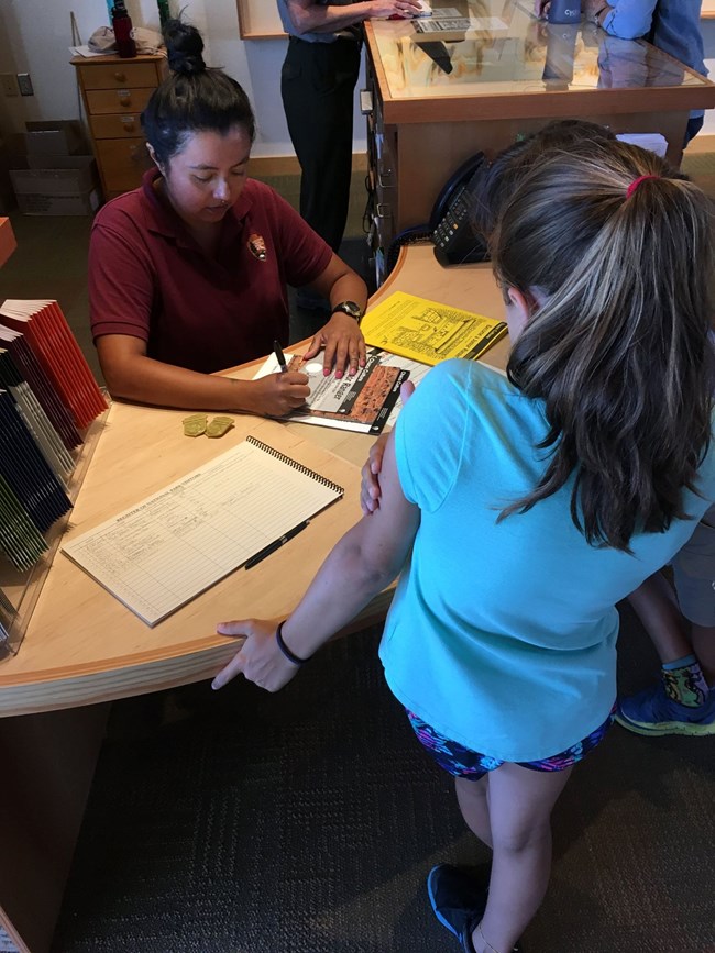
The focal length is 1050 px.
The real-world width of the black pen on notebook near (275, 545) is close to 0.01 metres.
Width-wise, the black shoe near (455, 898) comes in at 0.09 metres.
